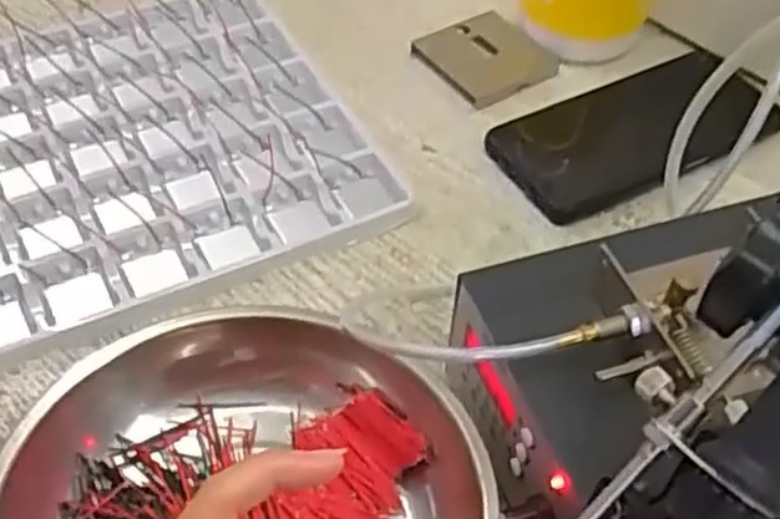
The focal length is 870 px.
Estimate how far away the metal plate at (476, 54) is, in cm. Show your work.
Endpoints: (411, 43), (559, 65)
Physical size ≈ 9.2 cm
Apparent size = √((559 - 411)² + (65 - 43)²) = 150 px
Depth = focal length · physical size / apparent size = 870 · 9.2 / 150 = 53.4 cm
